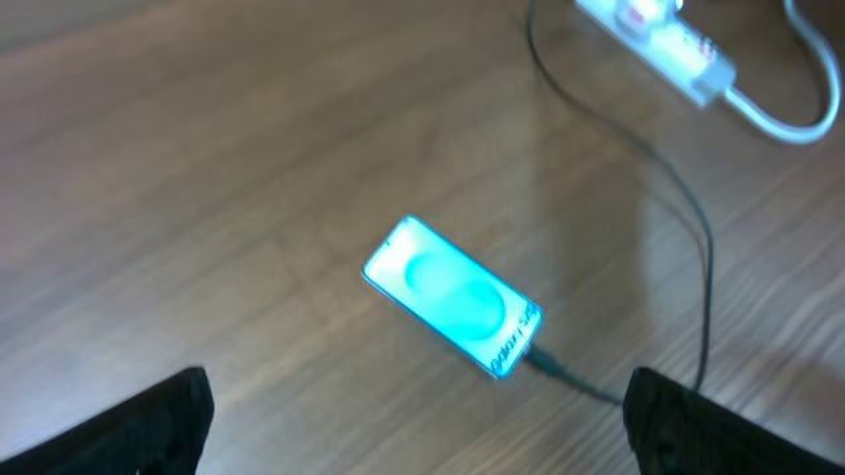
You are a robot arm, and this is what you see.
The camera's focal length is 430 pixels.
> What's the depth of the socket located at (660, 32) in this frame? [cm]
47.9 centimeters
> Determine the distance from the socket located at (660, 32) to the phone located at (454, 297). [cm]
39.3 centimeters
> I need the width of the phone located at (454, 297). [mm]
67 millimeters
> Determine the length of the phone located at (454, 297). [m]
0.148 meters
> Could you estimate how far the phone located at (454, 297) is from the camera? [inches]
13.9 inches
